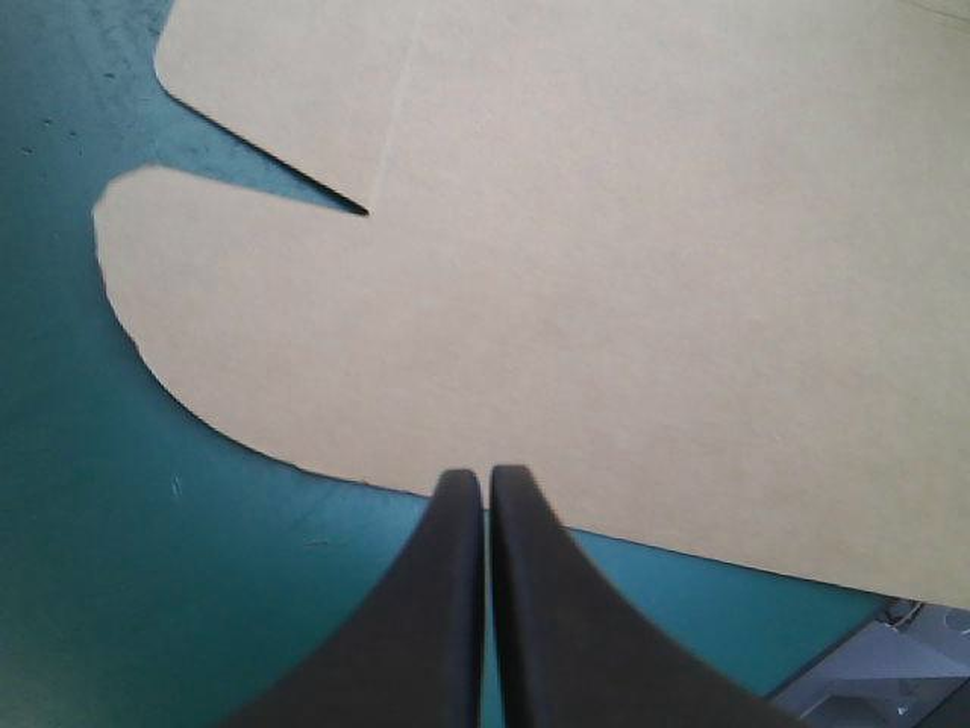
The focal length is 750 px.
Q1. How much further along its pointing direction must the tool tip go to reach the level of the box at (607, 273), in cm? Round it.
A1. 20cm

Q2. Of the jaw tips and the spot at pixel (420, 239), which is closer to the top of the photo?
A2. the spot at pixel (420, 239)

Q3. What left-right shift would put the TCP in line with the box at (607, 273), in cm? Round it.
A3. right 5cm

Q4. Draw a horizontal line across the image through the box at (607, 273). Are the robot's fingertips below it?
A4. yes

